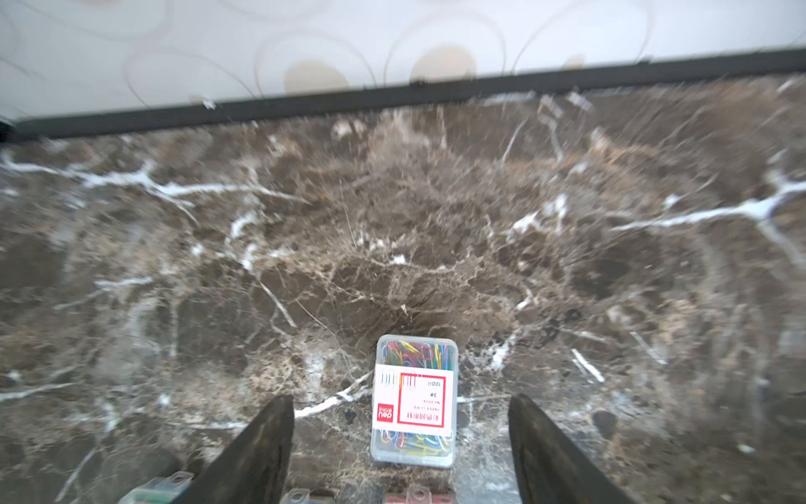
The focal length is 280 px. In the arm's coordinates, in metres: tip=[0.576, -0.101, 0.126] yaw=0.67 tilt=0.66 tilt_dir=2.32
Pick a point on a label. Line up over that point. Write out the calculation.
Label: at (412, 394)
Going straight down, the gripper lands at: (408, 365)
Error right in the picture ≈ 0.003 m
Error up in the picture ≈ -0.016 m
Picture right, in the arm's axes = (cos(yaw), sin(yaw)) = (cos(0.67), sin(0.67)) = (0.784, 0.621)
Picture up, in the arm's axes = (-sin(yaw), cos(yaw)) = (-0.621, 0.784)
Move = error right × picture right + error up × picture up = 0.003 × (0.784, 0.621) + (-0.016) × (-0.621, 0.784) = (0.012, -0.011) m
Goal = tip + move = (0.576, -0.101) + (0.012, -0.011) = (0.588, -0.112) m
Distance to move = √(0.012² + (-0.011)²) = 0.016 m
Already lined up (within 0.02 m)? 0.016 < 0.02, so yes
